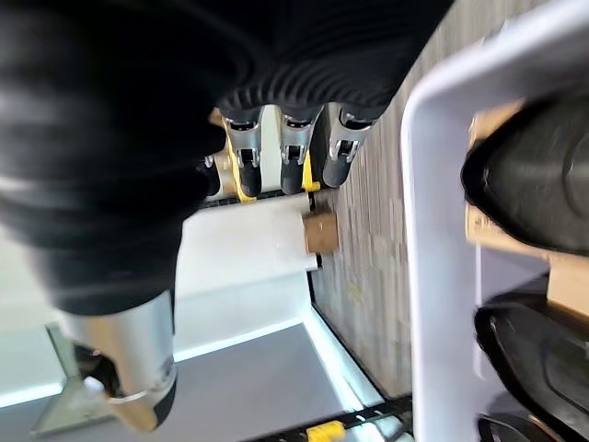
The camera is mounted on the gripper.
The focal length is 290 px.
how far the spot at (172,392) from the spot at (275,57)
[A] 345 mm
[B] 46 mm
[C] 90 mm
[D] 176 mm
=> C
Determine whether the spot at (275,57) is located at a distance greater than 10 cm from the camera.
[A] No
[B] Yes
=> A
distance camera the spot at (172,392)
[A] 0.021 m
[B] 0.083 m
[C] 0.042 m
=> B
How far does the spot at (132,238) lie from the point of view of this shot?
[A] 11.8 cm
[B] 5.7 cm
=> B
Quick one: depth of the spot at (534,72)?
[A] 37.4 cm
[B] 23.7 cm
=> B
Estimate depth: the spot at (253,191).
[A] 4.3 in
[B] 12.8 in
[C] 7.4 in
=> C
